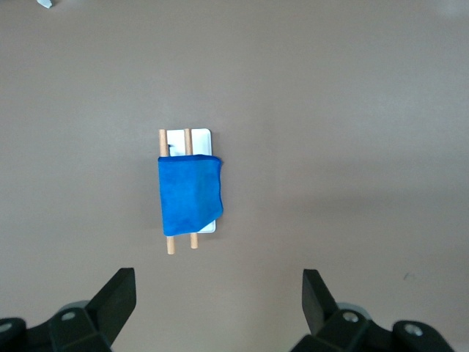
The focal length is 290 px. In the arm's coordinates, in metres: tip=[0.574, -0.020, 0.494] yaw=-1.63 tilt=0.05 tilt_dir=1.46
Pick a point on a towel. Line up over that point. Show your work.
Towel: at (189, 177)
Where the gripper would land: (244, 187)
Gap right in the picture ≈ -0.100 m
Gap up in the picture ≈ 0.034 m
Picture right, in the arm's axes = (cos(yaw), sin(yaw)) = (cos(-1.63), sin(-1.63)) = (-0.059, -0.998)
Picture up, in the arm's axes = (-sin(yaw), cos(yaw)) = (0.998, -0.059)
Move = gap right × picture right + gap up × picture up = -0.100 × (-0.059, -0.998) + 0.034 × (0.998, -0.059) = (0.040, 0.098) m
Goal = tip + move = (0.574, -0.020) + (0.040, 0.098) = (0.614, 0.078) m
Distance to move = √(0.040² + 0.098²) = 0.106 m
Lined up to begin with (within 0.02 m)? 0.106 ≥ 0.02, so no
